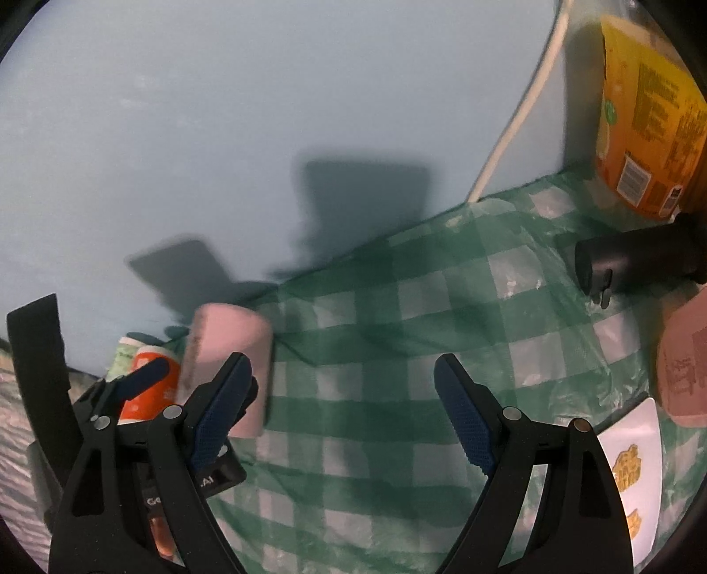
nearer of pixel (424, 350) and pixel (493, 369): pixel (493, 369)
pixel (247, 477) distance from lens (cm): 19
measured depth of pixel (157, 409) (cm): 20
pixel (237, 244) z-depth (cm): 20
